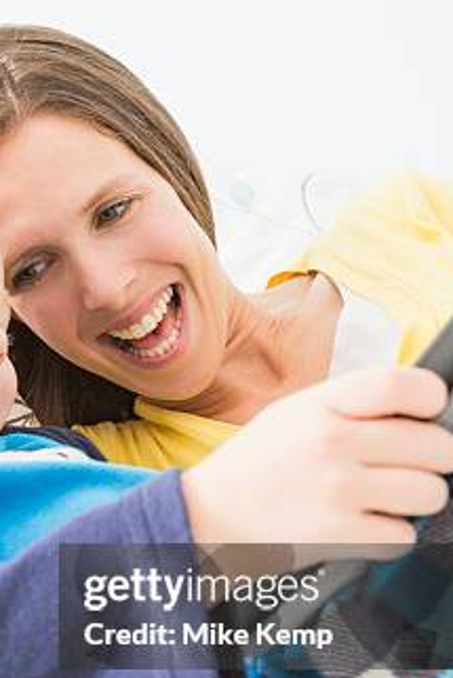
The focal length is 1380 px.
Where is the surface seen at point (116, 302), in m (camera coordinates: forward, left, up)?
(1.24, 0.10, 0.03)

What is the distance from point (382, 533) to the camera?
0.58 metres

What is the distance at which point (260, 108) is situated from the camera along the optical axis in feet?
7.36

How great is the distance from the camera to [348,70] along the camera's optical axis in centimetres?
221

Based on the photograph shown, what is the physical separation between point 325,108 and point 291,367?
95cm

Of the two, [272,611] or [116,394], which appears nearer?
[272,611]

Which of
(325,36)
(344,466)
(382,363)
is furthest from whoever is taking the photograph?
(325,36)

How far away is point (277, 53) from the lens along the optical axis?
7.31 feet

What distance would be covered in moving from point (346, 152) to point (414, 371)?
1.67 m

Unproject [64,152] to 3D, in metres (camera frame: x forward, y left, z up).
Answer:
(1.24, 0.15, 0.17)

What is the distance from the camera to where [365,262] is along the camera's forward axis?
138 cm

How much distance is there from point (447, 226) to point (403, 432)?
100cm

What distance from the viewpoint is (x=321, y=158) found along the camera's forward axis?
7.04ft

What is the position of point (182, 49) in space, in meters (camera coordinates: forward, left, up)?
(2.25, 0.07, 0.47)

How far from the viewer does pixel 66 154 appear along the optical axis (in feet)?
4.07

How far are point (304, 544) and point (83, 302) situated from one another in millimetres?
694

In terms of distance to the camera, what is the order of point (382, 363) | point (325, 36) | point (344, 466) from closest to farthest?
point (344, 466)
point (382, 363)
point (325, 36)

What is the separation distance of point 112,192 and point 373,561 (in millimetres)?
706

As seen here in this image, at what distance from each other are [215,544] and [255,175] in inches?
46.7

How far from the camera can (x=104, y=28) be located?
2260mm

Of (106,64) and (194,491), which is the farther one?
(106,64)

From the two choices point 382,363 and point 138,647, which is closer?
point 138,647

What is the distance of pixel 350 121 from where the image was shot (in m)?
2.22
